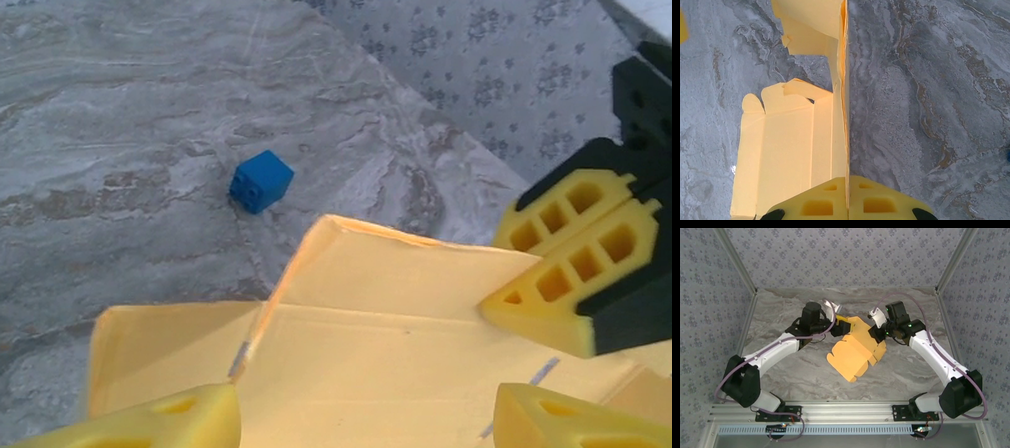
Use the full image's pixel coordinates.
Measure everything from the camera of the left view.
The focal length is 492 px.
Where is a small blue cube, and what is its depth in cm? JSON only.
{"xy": [260, 180], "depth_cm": 39.2}
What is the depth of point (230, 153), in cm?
44.2
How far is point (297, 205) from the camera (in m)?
0.437
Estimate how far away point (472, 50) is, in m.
0.652
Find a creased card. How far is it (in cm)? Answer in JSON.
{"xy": [366, 351], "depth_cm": 16.8}
